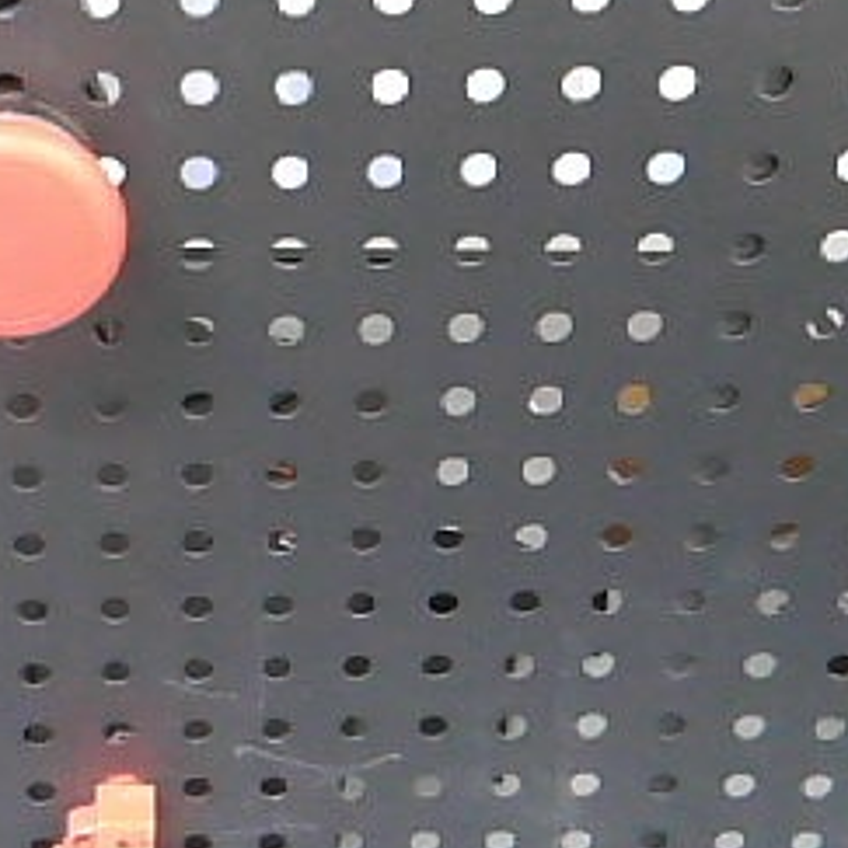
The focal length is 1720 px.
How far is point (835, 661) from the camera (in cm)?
34.0
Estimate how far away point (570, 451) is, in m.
0.317
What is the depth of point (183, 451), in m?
0.315
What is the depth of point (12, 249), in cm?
27.0
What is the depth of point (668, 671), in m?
0.343
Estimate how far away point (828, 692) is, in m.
0.344
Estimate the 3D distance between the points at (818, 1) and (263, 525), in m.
0.136
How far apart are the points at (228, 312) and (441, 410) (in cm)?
4.4
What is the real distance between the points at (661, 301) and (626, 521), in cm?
4.8
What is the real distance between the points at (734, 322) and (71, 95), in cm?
12.5
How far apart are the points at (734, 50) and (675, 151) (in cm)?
2.0
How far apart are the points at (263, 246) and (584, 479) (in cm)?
7.9
